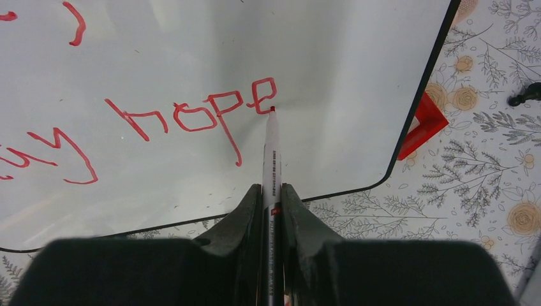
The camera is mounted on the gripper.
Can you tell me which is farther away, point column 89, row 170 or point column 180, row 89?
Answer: point column 89, row 170
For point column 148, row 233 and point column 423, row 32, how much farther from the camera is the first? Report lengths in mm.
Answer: 161 mm
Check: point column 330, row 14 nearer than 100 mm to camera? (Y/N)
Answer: N
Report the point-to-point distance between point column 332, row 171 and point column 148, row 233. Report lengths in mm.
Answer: 226 mm
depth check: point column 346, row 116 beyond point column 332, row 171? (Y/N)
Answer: N
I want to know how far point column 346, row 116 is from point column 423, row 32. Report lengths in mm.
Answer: 72 mm
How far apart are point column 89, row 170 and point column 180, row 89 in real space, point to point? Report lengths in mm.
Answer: 111 mm
